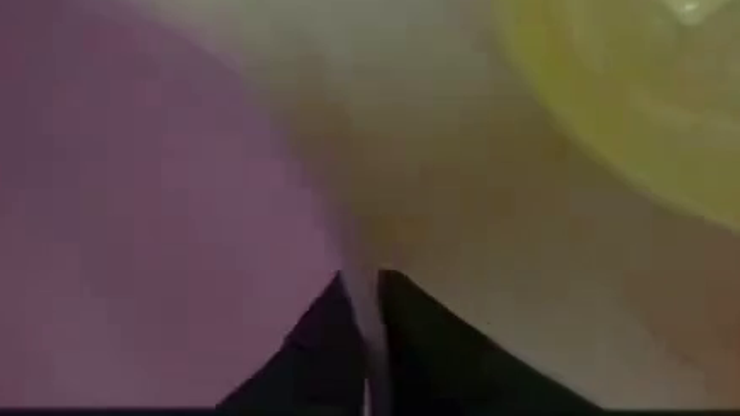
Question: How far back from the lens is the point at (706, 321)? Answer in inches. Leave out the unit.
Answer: 5.7

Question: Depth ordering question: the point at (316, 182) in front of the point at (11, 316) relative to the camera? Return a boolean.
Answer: False

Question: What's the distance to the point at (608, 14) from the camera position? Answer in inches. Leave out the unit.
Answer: 5.5

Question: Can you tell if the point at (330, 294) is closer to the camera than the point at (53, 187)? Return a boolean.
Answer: True

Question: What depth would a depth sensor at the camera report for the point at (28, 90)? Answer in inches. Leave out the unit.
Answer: 4.4

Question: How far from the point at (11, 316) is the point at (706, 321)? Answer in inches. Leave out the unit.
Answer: 6.7

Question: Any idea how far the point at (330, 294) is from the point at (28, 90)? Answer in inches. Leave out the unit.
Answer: 3.2

